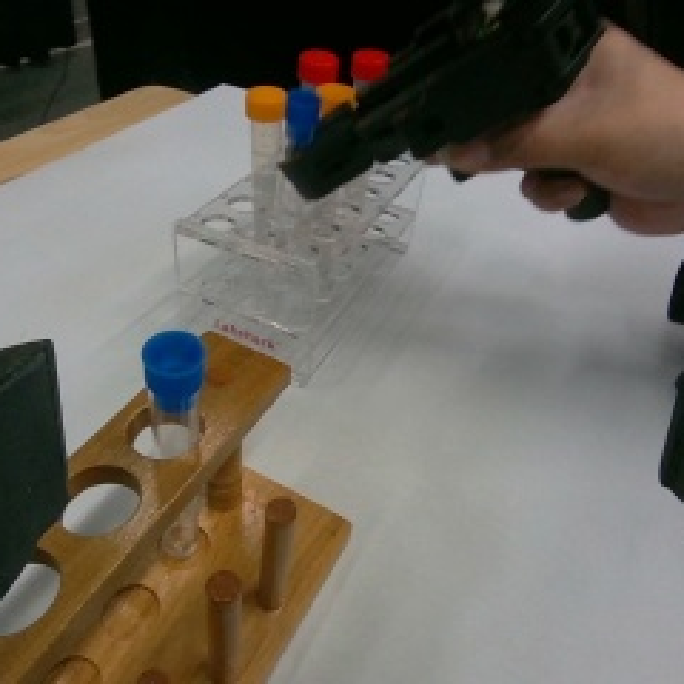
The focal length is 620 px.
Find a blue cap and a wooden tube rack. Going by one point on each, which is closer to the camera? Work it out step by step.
Blue cap: at (172, 351), depth ≈ 16.5 cm
Wooden tube rack: at (121, 628), depth ≈ 21.1 cm
Depths: 16.5 < 21.1
Answer: blue cap
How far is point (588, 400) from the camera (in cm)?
33.3
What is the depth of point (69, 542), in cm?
15.7
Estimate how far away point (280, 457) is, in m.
0.29
